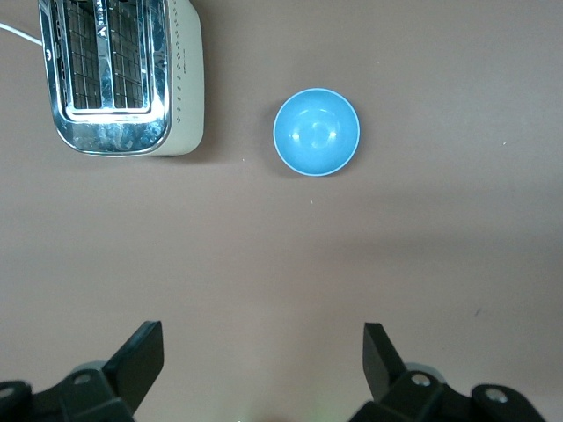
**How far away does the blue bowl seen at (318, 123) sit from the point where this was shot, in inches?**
22.3 inches

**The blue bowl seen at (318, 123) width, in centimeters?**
13.5 centimeters

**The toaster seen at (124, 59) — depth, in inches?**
17.0 inches

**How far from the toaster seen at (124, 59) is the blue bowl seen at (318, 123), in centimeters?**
29.7 centimeters

